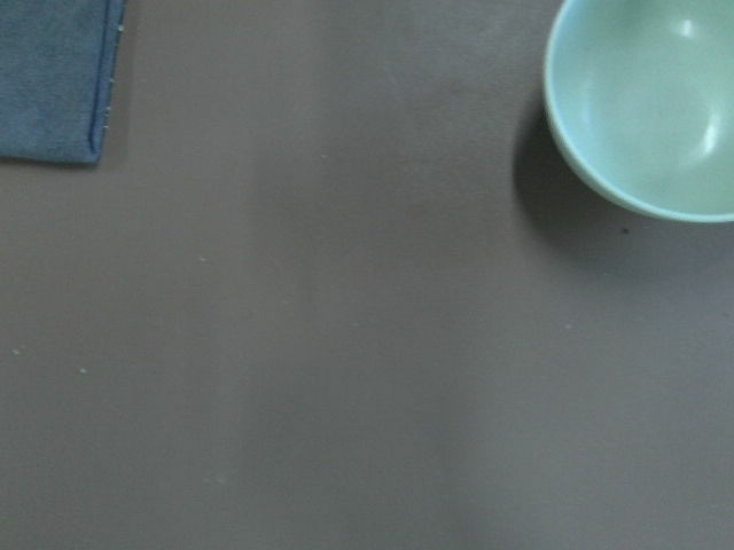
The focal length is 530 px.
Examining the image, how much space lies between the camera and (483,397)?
28.6 centimetres

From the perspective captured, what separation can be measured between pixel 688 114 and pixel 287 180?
21.8 cm

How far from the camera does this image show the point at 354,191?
0.302 metres

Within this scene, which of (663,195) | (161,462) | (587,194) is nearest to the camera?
(663,195)

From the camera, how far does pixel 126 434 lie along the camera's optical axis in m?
0.311

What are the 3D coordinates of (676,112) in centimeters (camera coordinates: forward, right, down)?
(27.6, 16.0, -8.4)

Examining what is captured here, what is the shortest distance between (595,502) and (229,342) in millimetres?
216

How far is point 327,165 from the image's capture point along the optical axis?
30.5 centimetres

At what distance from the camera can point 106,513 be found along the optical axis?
12.20 inches

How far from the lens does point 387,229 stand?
0.298 metres

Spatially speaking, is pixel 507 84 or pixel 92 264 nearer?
pixel 507 84

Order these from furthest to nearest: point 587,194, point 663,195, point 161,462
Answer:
point 161,462
point 587,194
point 663,195

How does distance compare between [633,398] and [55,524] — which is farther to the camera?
[55,524]

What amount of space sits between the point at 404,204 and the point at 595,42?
127mm

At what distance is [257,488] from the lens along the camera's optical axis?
0.299 m

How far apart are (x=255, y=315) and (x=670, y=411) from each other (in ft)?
0.749

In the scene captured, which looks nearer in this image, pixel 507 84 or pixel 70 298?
pixel 507 84

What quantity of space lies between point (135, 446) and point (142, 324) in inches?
2.79

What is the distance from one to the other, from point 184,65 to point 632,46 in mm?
253

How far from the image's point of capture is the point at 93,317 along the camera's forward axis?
0.318 meters

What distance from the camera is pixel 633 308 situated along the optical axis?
0.914ft

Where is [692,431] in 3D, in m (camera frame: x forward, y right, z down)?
(0.271, 0.166, 0.081)

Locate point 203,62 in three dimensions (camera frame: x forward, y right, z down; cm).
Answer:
(31.8, -9.9, -12.7)
